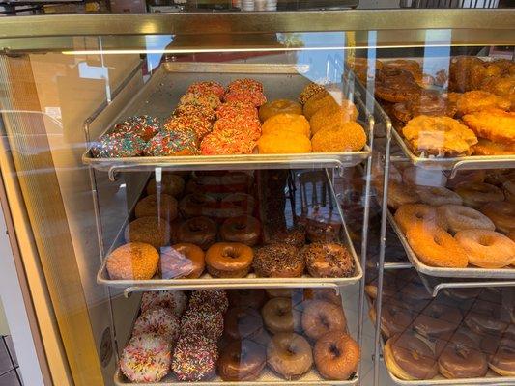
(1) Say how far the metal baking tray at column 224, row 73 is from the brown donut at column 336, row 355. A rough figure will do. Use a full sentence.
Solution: The 3D distance between the metal baking tray at column 224, row 73 and the brown donut at column 336, row 355 comes to 59 cm.
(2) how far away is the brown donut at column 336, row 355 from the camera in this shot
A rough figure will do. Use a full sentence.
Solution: The camera sees the brown donut at column 336, row 355 at a depth of 120 cm.
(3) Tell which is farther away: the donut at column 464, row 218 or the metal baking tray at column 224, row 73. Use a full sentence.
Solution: When the donut at column 464, row 218 and the metal baking tray at column 224, row 73 are compared by camera distance, the farther is the metal baking tray.
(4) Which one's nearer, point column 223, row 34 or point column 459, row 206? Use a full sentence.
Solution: From the camera's viewpoint, the closer of point column 223, row 34 and point column 459, row 206 is point column 223, row 34.
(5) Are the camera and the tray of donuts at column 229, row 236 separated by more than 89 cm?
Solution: Yes.
